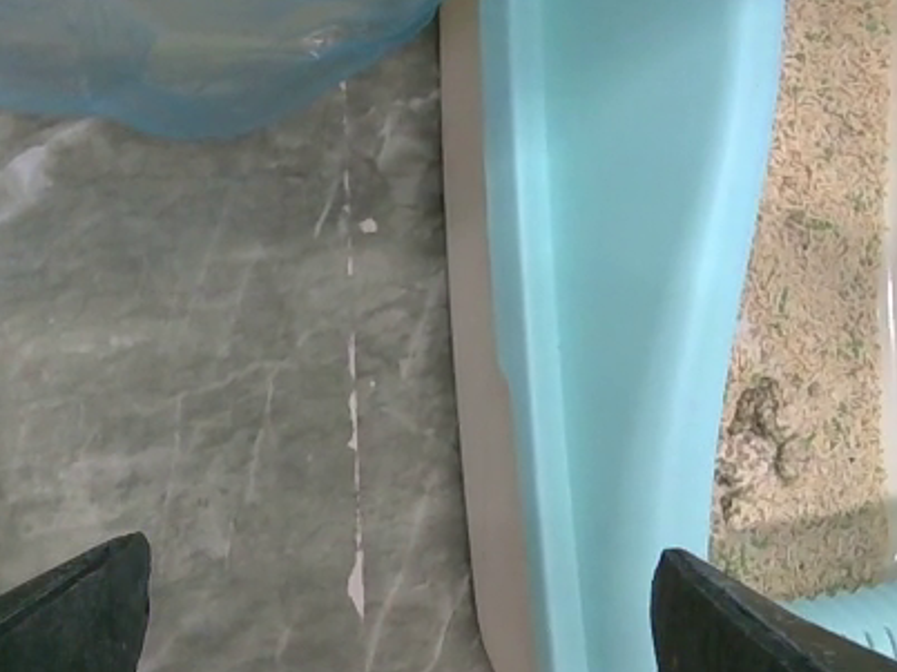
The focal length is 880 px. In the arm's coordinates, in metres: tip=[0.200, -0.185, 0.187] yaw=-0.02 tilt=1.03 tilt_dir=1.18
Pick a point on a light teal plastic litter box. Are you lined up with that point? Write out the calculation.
Light teal plastic litter box: at (612, 52)
Where the gripper would land, going straight down: (157, 526)
Error right in the picture: about 0.095 m
Error up in the picture: about 0.139 m
Picture right, in the arm's axes = (cos(yaw), sin(yaw)) = (cos(-0.02), sin(-0.02)) = (1.000, -0.020)
Picture up, in the arm's axes = (-sin(yaw), cos(yaw)) = (0.020, 1.000)
Move = error right * picture right + error up * picture up = 0.095 * (1.000, -0.020) + 0.139 * (0.020, 1.000) = (0.098, 0.137) m
Target = tip + move = (0.200, -0.185) + (0.098, 0.137) = (0.298, -0.048) m
Distance to move = sqrt(0.098^2 + 0.137^2) = 0.168 m
Lined up (within 0.02 m)? 0.168 >= 0.02, so no
